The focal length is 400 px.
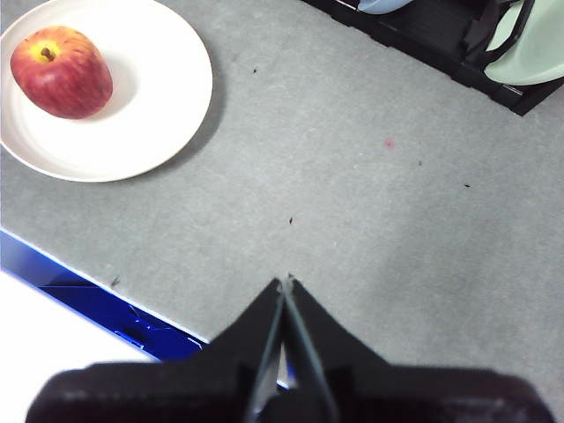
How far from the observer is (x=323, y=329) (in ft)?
0.308

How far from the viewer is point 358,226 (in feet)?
1.254

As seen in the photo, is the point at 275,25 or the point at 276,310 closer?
the point at 276,310

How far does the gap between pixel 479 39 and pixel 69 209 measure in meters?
0.453

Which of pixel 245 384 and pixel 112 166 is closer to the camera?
pixel 245 384

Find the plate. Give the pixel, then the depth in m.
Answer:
(150, 97), 0.391 m

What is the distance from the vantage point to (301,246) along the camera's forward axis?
14.54 inches

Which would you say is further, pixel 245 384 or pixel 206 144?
pixel 206 144

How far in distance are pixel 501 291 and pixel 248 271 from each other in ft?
0.796

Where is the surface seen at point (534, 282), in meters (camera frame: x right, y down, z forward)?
(0.239, 0.070, 0.389)

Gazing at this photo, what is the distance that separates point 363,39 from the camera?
44.4 cm

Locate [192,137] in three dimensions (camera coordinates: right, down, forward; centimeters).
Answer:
(-9.4, -7.1, 38.6)

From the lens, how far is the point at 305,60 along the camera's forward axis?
1.401ft

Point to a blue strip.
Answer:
(97,305)

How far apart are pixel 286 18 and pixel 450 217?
27.6cm

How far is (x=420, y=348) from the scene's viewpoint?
0.357 m

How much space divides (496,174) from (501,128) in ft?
0.185

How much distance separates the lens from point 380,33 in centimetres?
43.7

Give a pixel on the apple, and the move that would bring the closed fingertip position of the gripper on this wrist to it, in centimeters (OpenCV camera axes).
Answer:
[61, 72], offset (-17.7, -13.6, 18.4)

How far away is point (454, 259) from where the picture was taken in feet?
1.264
